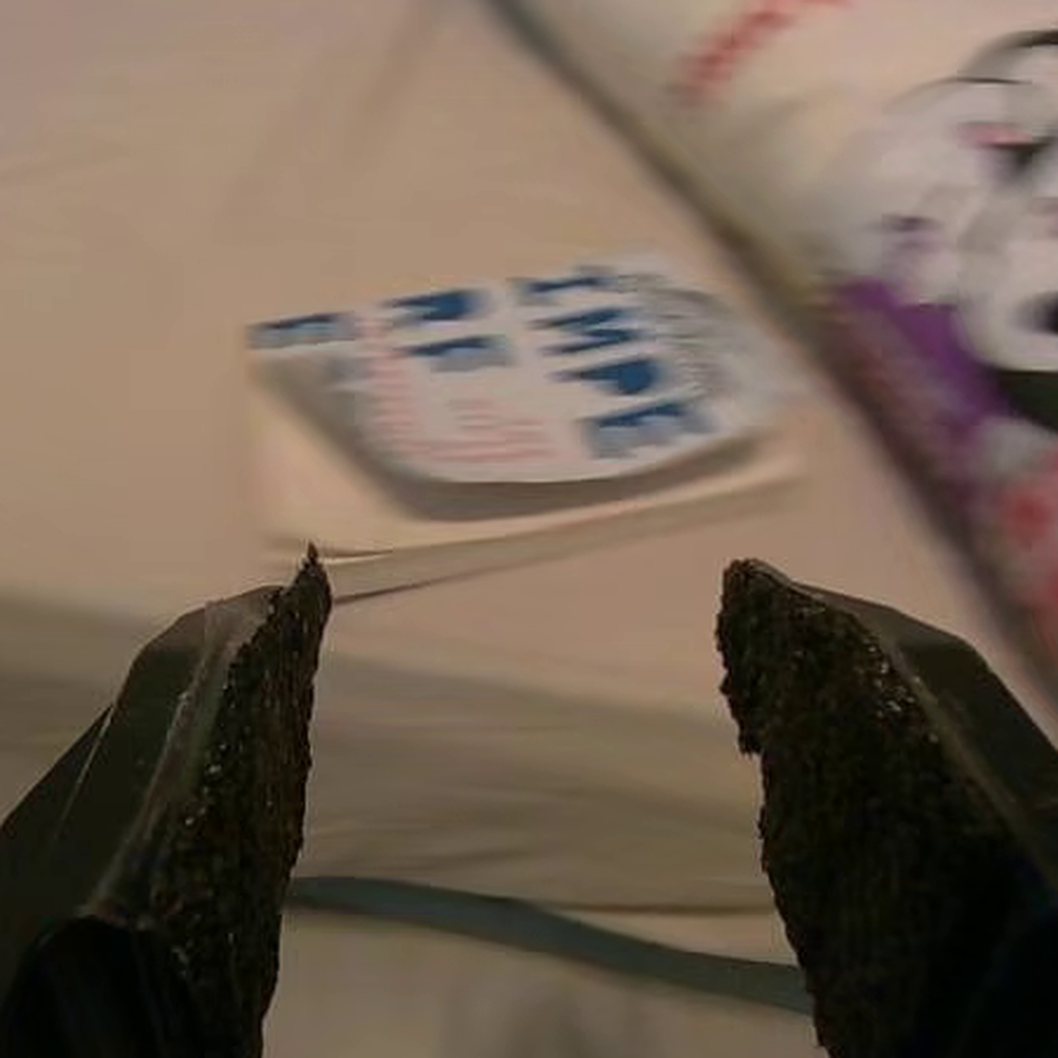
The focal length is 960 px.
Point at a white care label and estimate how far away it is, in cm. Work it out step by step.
Pixel: (588, 372)
Opposite edges: (322, 418), (757, 344)
Apparent size = √((757 - 322)² + (418 - 344)²) = 441 px
Actual size ≈ 19.1 cm
Depth = focal length · actual size / apparent size = 960 · 19.1 / 441 = 41.6 cm
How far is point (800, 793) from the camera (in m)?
0.09
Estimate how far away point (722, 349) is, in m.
0.41
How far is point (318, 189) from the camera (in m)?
0.49
